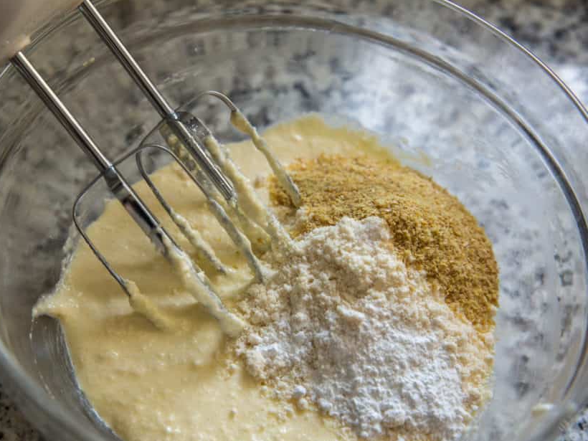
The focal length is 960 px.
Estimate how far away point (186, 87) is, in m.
0.454
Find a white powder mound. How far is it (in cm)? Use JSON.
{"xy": [359, 336], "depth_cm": 37.4}
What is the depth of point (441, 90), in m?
0.445
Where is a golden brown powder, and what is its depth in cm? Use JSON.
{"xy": [409, 223], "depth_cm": 39.4}
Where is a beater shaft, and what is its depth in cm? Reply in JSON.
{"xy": [91, 150], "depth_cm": 35.5}
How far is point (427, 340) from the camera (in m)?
0.377
